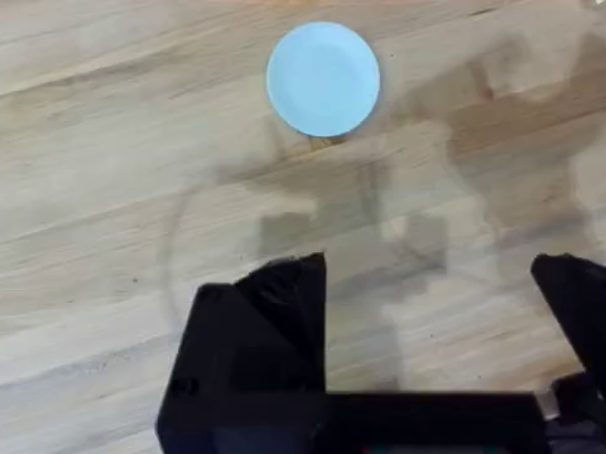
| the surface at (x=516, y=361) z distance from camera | 49.4 cm |
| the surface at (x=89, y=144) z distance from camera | 47.2 cm |
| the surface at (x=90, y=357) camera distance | 48.2 cm |
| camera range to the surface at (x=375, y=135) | 47.9 cm |
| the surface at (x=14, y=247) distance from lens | 47.5 cm |
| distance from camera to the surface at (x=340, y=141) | 47.8 cm |
